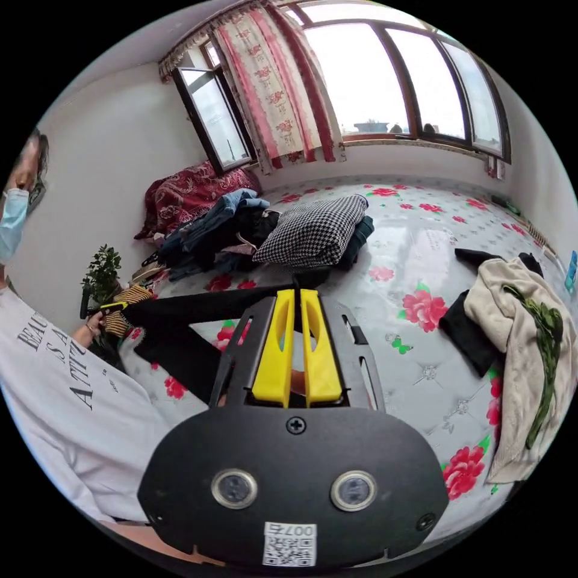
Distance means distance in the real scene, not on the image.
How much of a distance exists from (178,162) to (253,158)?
2.698ft

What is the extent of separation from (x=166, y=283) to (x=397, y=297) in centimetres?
112.8

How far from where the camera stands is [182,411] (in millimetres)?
323

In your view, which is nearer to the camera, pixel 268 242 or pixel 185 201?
pixel 268 242

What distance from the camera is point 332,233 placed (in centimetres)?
38.3

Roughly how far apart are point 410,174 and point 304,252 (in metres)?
1.404

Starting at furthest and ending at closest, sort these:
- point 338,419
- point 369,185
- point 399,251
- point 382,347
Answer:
point 369,185, point 399,251, point 382,347, point 338,419

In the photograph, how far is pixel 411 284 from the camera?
16.18 inches

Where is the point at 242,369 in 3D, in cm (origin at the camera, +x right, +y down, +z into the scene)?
(-2.0, 3.2, 6.7)

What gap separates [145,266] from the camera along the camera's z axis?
3.518ft

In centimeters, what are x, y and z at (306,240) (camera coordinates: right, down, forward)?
(4.4, -13.7, 42.1)

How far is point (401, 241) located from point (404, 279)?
210mm

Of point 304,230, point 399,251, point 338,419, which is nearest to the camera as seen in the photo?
point 338,419

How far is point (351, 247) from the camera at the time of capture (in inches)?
17.65

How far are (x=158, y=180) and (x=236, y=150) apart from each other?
2.839 feet

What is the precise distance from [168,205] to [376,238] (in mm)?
1449

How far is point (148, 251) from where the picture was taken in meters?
1.203

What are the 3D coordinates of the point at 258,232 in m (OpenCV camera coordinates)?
(-0.117, -0.233, 0.606)

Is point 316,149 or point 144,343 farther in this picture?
point 316,149

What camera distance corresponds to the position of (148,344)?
20.60 inches

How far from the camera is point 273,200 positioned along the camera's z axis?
1295 mm

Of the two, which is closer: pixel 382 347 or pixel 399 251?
pixel 382 347

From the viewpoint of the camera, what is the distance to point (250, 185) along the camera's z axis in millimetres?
1506
